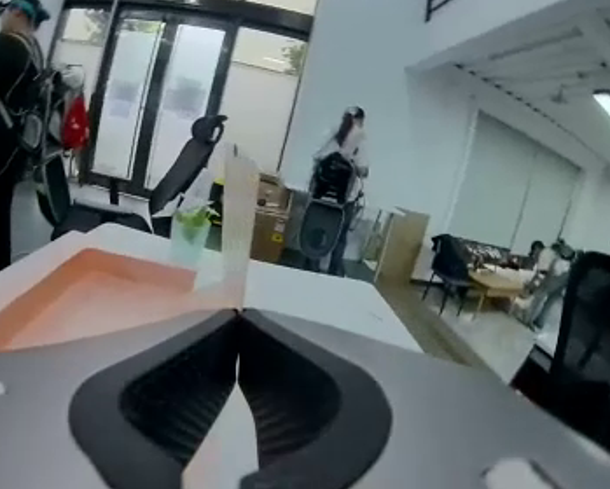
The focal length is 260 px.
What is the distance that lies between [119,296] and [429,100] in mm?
3443

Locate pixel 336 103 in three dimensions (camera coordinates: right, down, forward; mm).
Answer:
(399, -1504, 2639)

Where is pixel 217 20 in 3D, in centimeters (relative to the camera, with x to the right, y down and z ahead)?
(-90.9, -259.0, 221.8)

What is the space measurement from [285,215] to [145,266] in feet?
6.487

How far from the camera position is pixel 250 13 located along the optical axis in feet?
7.276

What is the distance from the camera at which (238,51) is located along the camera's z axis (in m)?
2.434

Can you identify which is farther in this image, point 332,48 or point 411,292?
point 411,292

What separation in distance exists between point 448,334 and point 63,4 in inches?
234.29

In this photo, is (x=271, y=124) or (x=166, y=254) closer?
(x=166, y=254)

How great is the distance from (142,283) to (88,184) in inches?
133.11

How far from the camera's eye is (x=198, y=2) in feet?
6.662

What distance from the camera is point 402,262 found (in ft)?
11.038

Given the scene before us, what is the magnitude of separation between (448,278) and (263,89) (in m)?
3.042

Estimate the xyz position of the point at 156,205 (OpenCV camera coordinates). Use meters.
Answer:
(-0.721, -0.171, 1.140)

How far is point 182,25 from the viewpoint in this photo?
84.87 inches

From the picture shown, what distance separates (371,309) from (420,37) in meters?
3.046

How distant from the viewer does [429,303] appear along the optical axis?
3.081 meters

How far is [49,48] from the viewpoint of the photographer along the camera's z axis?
168.9 cm

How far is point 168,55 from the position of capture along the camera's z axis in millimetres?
2261

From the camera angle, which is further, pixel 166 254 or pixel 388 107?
pixel 388 107

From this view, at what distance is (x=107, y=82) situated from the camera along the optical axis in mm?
2197
